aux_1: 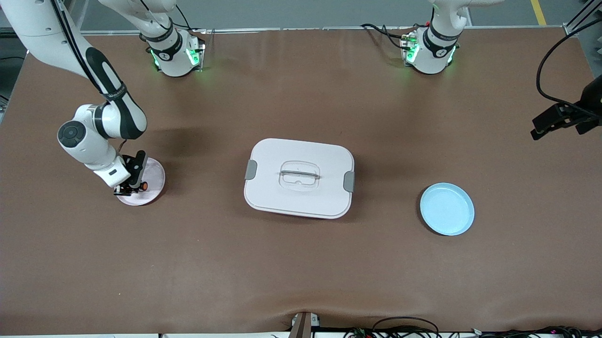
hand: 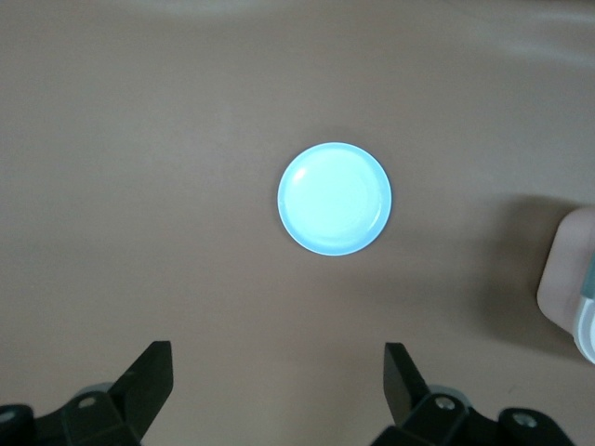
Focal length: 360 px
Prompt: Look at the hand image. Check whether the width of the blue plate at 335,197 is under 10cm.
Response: No

